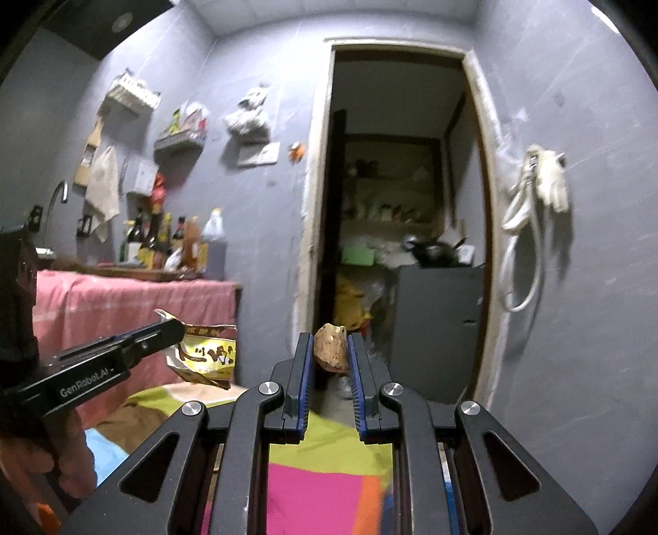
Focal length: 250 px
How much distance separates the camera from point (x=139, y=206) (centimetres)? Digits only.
85.1
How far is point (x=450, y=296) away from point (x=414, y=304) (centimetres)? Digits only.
19.2
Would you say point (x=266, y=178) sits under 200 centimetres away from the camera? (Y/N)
Y
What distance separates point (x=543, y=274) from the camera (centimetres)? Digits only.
61.5
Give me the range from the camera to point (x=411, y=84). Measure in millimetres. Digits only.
1269
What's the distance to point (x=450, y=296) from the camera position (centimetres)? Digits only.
111.4
